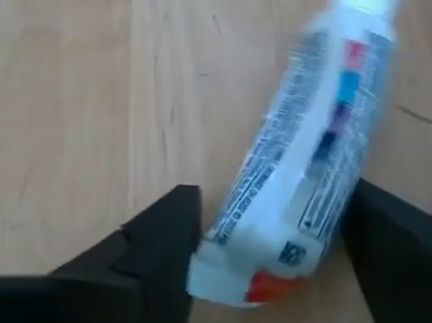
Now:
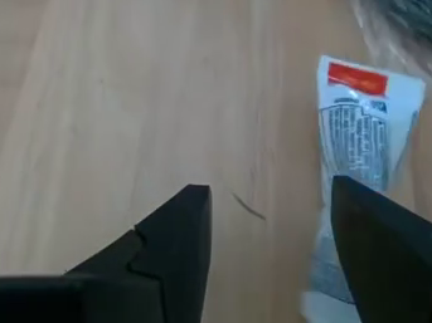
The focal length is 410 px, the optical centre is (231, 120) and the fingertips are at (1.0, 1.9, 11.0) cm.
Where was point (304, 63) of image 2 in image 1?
out of view
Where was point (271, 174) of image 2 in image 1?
[431, 75]
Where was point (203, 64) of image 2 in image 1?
out of view
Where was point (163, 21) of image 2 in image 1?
out of view
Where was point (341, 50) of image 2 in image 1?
out of view
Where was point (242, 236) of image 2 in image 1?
[420, 146]
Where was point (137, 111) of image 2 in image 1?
[262, 38]
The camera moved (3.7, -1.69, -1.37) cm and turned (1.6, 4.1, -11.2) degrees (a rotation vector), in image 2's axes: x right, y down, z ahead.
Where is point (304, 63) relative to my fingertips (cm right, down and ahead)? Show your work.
Same point in image 1: out of view, so can't triangulate
Estimated depth ≈ 14.9 cm
Right of the camera = (x - centre x) · depth / focal length = (304 - 231) · 14.9 / 410 = 2.7 cm
Down from the camera = (y - centre y) · depth / focal length = (63 - 120) · 14.9 / 410 = -2.1 cm
From the fingertips = (right, down, depth) - fingertips = (2.7, -2.1, 14.9) - (1.0, 1.9, 11.0) = (1.7, -4.0, 3.9) cm
Would closing now pinch that exact spot? no
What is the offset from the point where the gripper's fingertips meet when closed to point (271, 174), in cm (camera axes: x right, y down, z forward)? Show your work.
Same point in image 1: (431, 75)
Lens distortion: small
Corrected for the turn = (431, 75) rotated by (-1.6, -4.1, 11.2) degrees = (399, 123)
Parallax in x = 399 - 271 = 128 px
Pixels from centre = 399 - 231 = 168 px
Depth = (focal length · move right - pixels from centre · move ahead) / parallax = (410 · 3.7 - 168 · (-1.37)) / 128 = (1517 - (-230.16)) / 128 = 1747.16 / 128 = 13.6 cm
Right of the camera = (x - centre x) · depth / focal length = (271 - 231) · 13.6 / 410 = 1.3 cm
Down from the camera = (y - centre y) · depth / focal length = (174 - 120) · 13.6 / 410 = 1.8 cm
From the fingertips = (right, down, depth) - fingertips = (1.3, 1.8, 13.6) - (1.0, 1.9, 11.0) = (0.3, -0.1, 2.6) cm
Would closing now pinch that exact spot? no
